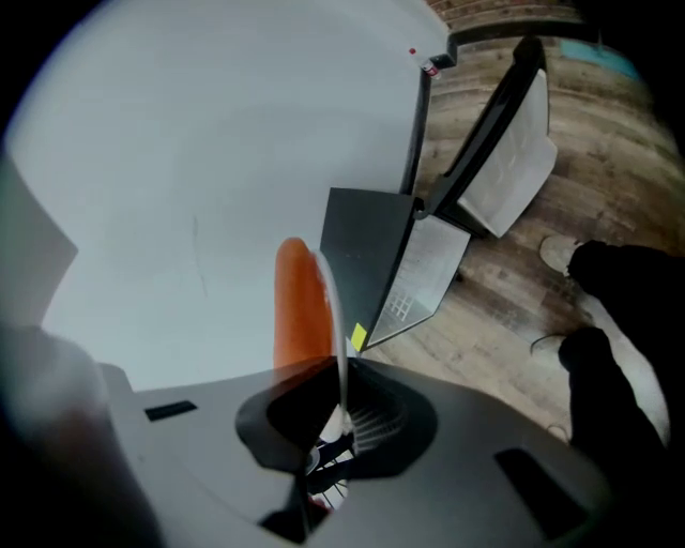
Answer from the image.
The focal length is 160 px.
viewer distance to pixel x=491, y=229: 0.349 m
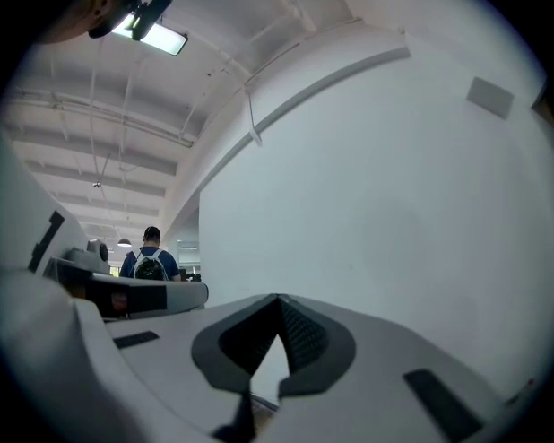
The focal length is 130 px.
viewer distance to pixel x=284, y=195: 0.681 m
